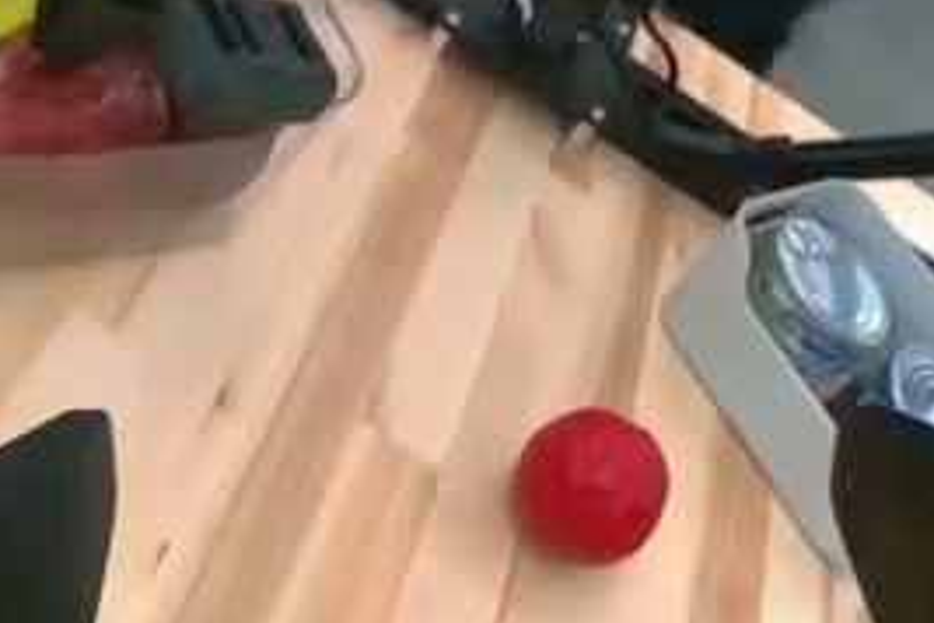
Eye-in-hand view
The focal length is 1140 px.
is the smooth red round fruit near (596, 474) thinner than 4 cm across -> no
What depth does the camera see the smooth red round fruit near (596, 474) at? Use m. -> 0.479 m, roughly.
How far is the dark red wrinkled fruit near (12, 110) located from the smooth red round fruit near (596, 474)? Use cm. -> Looks like 28.1 cm.
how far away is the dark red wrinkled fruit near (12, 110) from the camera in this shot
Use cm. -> Somewhere near 44.4 cm.
